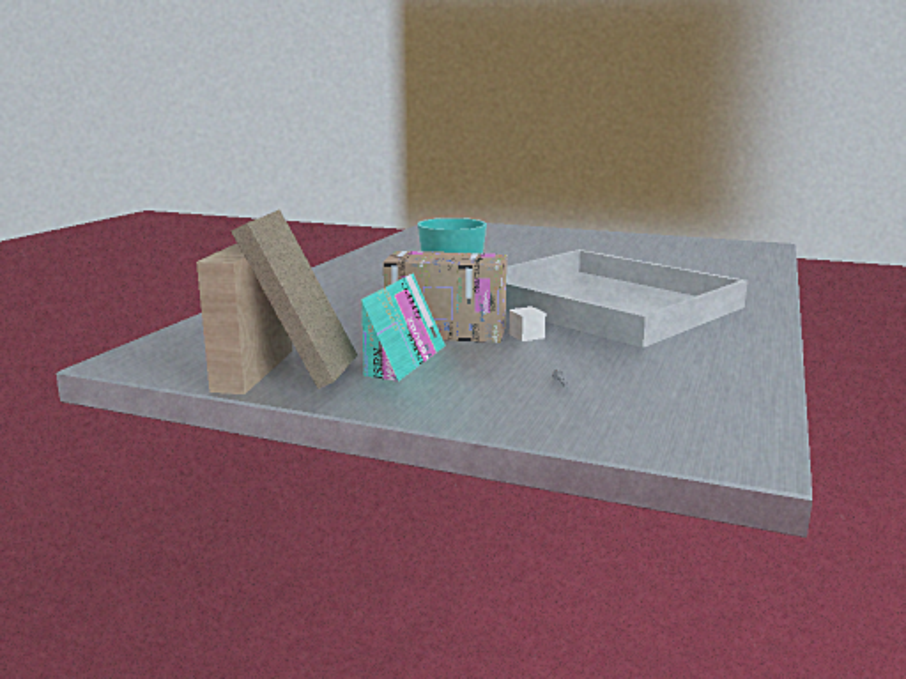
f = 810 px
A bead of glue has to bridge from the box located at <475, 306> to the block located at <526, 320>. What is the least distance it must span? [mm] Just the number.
6
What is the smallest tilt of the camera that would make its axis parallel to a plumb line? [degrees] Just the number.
72
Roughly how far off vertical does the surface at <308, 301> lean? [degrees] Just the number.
27
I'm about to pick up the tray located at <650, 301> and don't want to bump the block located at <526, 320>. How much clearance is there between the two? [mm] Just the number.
36
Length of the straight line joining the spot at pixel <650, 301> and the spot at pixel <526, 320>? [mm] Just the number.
206
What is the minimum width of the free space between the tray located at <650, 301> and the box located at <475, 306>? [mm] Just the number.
47
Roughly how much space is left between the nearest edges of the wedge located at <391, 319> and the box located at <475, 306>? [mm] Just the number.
8
